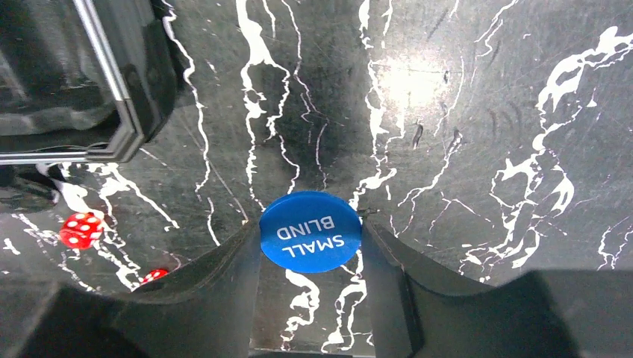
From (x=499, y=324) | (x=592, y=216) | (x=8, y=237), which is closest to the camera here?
(x=499, y=324)

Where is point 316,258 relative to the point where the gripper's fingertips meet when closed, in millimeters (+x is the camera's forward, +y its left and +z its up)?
(7, -8, -19)

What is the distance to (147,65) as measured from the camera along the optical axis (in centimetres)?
13.0

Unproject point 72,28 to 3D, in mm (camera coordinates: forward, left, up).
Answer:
(142, 109, 68)

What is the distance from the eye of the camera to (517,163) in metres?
0.18

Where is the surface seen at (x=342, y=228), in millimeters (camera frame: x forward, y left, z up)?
(147, -12, -21)

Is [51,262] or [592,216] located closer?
[592,216]

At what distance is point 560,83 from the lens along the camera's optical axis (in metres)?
0.16

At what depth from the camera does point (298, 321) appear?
0.922 ft

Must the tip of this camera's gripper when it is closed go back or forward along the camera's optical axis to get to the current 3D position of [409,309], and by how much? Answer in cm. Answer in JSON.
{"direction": "back", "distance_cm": 8.1}

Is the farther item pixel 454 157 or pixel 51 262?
pixel 51 262

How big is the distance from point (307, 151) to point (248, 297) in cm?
9.7

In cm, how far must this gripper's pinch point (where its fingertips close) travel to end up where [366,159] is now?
6.0

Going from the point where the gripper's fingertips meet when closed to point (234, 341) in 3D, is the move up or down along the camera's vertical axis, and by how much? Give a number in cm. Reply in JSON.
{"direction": "down", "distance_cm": 2.6}

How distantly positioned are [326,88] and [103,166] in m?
0.14

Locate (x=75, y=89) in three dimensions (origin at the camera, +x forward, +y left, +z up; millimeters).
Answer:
(152, 115, 44)

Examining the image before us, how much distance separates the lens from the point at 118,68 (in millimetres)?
112

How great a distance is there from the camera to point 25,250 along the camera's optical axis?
0.24 meters

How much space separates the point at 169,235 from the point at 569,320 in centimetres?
23.6

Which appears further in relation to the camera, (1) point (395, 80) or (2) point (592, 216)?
(2) point (592, 216)

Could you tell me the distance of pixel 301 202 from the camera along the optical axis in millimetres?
140

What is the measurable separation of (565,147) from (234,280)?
0.621ft

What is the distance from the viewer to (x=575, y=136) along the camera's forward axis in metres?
0.17

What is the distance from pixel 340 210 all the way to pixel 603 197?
174 mm

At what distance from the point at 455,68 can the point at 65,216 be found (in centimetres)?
26.1

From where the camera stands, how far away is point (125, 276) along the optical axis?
25.4 cm

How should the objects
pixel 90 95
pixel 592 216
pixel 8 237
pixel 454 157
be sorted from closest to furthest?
pixel 90 95 → pixel 454 157 → pixel 592 216 → pixel 8 237
